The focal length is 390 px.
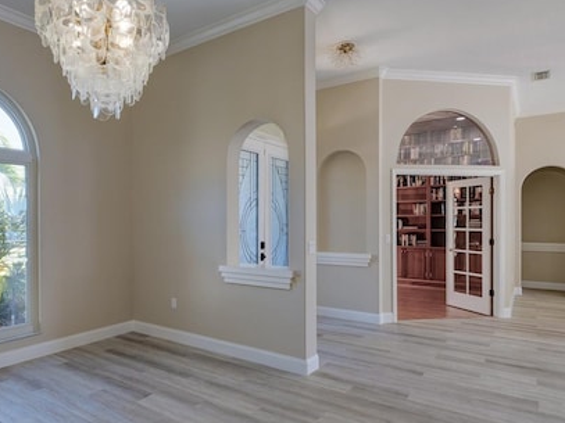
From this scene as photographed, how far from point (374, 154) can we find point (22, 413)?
4973 millimetres

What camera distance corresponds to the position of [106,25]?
2.34 metres

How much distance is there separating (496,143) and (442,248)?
3321mm

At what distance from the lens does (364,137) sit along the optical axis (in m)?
5.79

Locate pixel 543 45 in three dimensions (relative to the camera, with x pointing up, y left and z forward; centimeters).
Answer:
(194, -300, 505)

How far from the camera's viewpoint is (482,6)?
13.4 ft

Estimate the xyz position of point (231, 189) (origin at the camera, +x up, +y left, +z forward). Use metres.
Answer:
(0.24, 0.58, 4.22)

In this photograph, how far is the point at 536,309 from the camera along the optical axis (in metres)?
6.89

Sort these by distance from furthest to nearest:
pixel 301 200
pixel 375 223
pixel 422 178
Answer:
pixel 422 178
pixel 375 223
pixel 301 200

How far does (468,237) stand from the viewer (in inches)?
263

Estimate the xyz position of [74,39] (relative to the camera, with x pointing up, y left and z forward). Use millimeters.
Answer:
(1058, 1285, 2292)

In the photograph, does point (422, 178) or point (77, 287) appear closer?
point (77, 287)

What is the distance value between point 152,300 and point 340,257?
272 cm

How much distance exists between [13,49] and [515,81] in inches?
260

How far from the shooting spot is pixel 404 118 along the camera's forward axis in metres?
5.85

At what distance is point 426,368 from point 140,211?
11.9 feet

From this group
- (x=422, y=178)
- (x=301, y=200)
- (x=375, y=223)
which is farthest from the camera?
(x=422, y=178)

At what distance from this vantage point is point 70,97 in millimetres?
4145

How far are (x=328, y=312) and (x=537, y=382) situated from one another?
2.66 meters

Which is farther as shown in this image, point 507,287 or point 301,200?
point 507,287

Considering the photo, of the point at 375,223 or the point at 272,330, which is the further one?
the point at 375,223

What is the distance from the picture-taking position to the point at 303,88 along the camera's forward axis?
371 cm

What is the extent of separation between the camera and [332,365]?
395 centimetres
